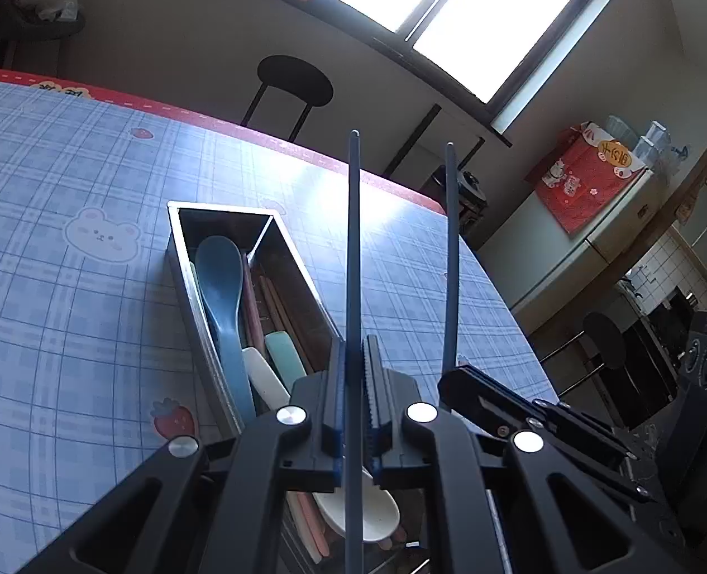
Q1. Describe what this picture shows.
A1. A black gripper with a thin dark stick upright between its jaws is over a metal tray of spoons and other utensils on a blue checked tablecloth, with a stool, a window and a fridge in the background.

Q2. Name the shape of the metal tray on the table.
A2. The metal tray is a long rectangle.

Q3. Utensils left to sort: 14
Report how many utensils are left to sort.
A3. There are 14 utensils left to sort.

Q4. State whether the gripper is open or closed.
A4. The gripper is closed around a thin dark stick.

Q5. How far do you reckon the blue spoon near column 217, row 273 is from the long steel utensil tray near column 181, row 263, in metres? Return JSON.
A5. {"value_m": 0.04}

